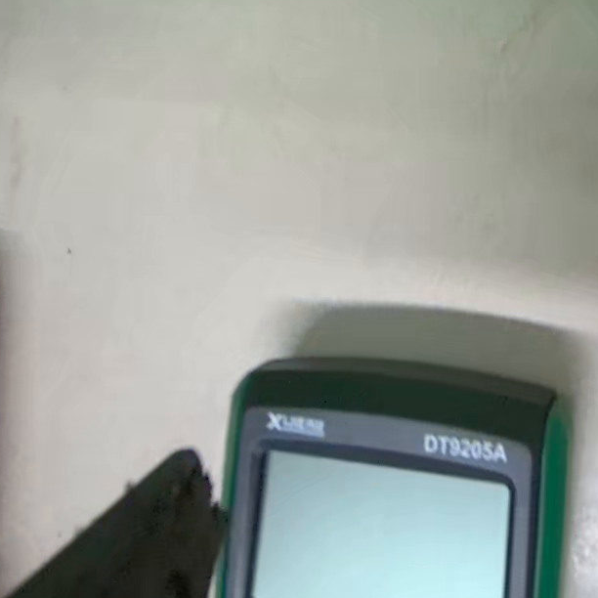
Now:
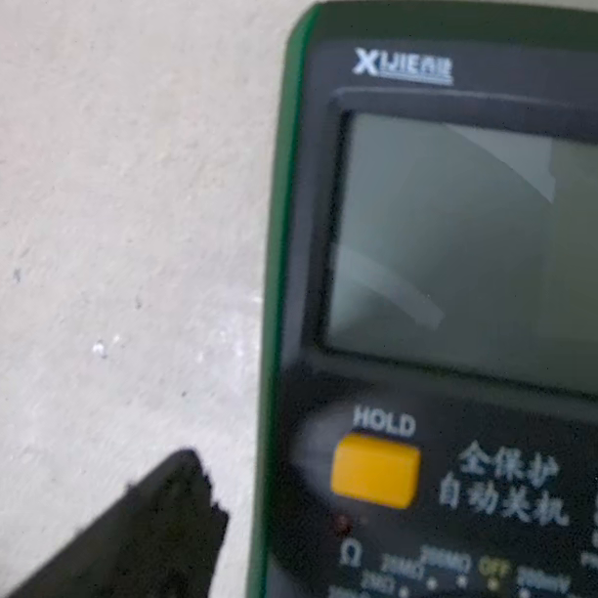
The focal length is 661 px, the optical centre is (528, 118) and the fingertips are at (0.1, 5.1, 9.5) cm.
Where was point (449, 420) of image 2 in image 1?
out of view
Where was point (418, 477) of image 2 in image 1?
out of view
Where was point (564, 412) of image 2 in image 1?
out of view
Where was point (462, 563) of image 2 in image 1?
out of view
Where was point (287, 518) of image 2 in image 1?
out of view
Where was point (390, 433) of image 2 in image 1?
out of view
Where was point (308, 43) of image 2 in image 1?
[243, 404]
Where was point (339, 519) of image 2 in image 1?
out of view
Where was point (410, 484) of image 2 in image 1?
out of view
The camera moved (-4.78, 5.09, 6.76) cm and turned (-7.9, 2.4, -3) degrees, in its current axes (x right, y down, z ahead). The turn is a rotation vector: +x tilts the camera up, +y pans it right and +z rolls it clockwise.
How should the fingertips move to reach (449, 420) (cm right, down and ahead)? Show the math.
In image 1: out of view, so can't triangulate
Depth ~ 9.9 cm
Right of the camera ~ -1.2 cm
Down from the camera ~ 4.2 cm
From the fingertips = (right, down, depth) - fingertips = (-1.2, 4.2, 9.9) - (0.1, 5.1, 9.5) = (-1.3, -0.9, 0.4) cm
Is that point where the fingertips would close? maybe
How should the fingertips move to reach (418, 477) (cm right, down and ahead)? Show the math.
In image 1: out of view, so can't triangulate
Depth ~ 10.0 cm
Right of the camera ~ -1.7 cm
Down from the camera ~ 5.1 cm
From the fingertips = (right, down, depth) - fingertips = (-1.7, 5.1, 10.0) - (0.1, 5.1, 9.5) = (-1.8, 0.0, 0.5) cm
Is that point where the fingertips would close? yes
